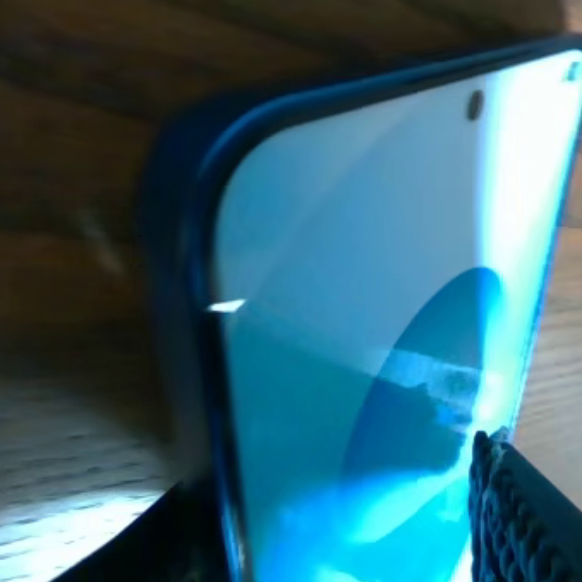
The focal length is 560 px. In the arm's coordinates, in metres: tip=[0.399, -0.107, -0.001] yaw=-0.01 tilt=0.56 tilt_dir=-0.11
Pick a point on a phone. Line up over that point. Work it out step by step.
Phone: at (356, 198)
Where the gripper would land: (361, 472)
Offset right in the image ≈ -0.001 m
Offset up in the image ≈ 0.050 m
Image right, in the arm's axes = (cos(yaw), sin(yaw)) = (cos(-0.01), sin(-0.01)) = (1.000, -0.010)
Image up, in the arm's axes = (-sin(yaw), cos(yaw)) = (0.010, 1.000)
Move = offset right · image right + offset up · image up = -0.001 · (1.000, -0.010) + 0.050 · (0.010, 1.000) = (-0.001, 0.050) m
Target = tip + move = (0.399, -0.107) + (-0.001, 0.050) = (0.398, -0.057) m
Length of the move = √((-0.001)² + 0.050²) = 0.050 m
Lined up before moving (within 0.02 m)? 0.050 ≥ 0.02, so no
